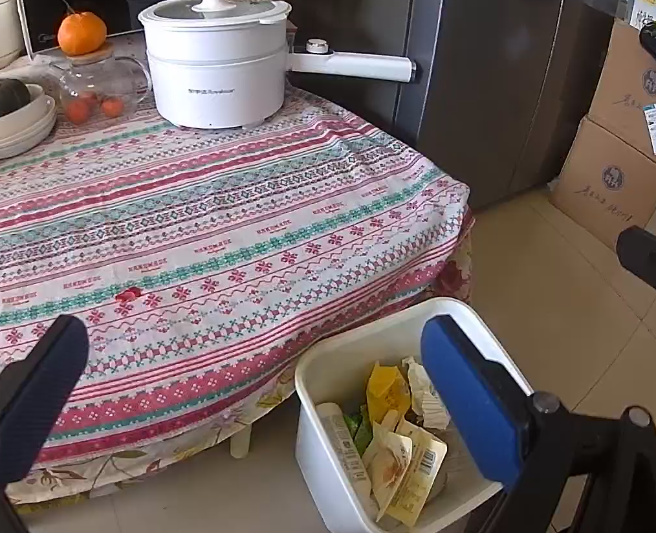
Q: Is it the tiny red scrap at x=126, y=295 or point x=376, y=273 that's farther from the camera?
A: point x=376, y=273
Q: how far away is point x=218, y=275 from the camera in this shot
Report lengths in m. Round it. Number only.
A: 0.38
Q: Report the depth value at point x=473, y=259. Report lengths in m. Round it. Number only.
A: 0.89
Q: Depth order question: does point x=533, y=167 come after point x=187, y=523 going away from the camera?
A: Yes.
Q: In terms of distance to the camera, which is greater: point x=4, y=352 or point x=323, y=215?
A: point x=323, y=215
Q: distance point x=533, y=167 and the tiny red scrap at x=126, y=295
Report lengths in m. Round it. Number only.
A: 1.06
